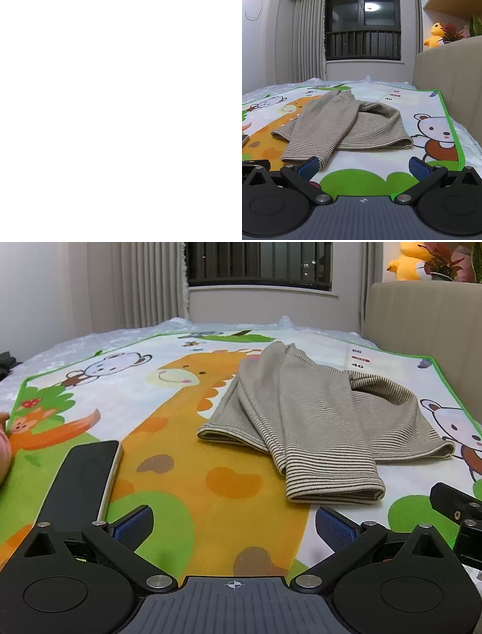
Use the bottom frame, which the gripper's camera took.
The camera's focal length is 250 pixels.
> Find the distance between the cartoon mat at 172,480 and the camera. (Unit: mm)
The camera is 229 millimeters from the cartoon mat at 172,480.
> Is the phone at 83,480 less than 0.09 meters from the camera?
no
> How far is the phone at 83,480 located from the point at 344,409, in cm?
It's about 32.1 centimeters.
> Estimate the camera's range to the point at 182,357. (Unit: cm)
Around 60.4 centimeters.
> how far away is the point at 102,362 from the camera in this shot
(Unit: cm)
The point at 102,362 sits about 62.4 centimeters away.
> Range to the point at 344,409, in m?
It's roughly 0.320 meters from the lens.
